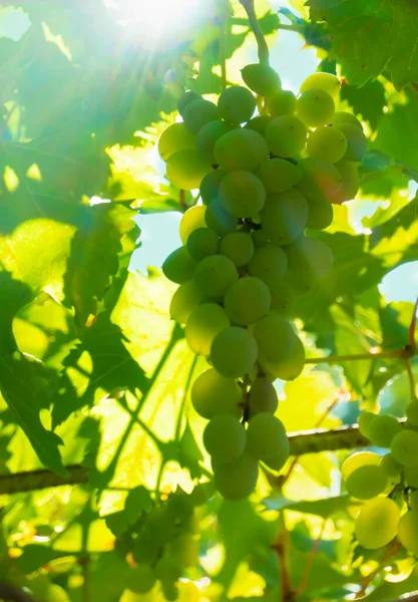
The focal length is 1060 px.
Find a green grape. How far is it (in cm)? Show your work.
Position in the image: (204, 327)
Edge pixels: (191, 350), (218, 305)
Apparent size = √((218 − 191)² + (350 − 305)²) = 52 px
Physical size ≈ 2.2 cm
Depth = focal length × physical size / apparent size = 1060 × 2.2 / 52 = 44.8 cm
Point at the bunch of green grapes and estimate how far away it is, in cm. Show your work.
Position in the image: (255, 251)
Edge pixels: (228, 498), (273, 70)
Apparent size = √((273 − 228)² + (498 − 70)²) = 430 px
Physical size ≈ 18.5 cm
Depth = focal length × physical size / apparent size = 1060 × 18.5 / 430 = 45.6 cm
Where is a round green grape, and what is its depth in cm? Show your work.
Position in the image: (285, 216)
Edge pixels: (276, 243), (294, 189)
Apparent size = √((294 − 276)² + (243 − 189)²) = 57 px
Physical size ≈ 2.4 cm
Depth = focal length × physical size / apparent size = 1060 × 2.4 / 57 = 44.6 cm
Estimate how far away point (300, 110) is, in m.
0.487
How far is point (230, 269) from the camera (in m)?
0.436
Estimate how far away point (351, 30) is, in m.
0.517
